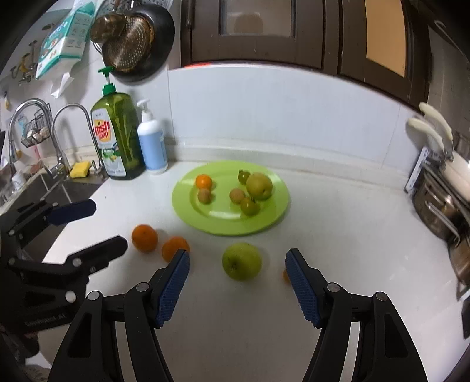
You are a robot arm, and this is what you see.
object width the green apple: 49 mm
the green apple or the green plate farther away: The green plate
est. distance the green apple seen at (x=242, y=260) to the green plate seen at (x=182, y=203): 168 mm
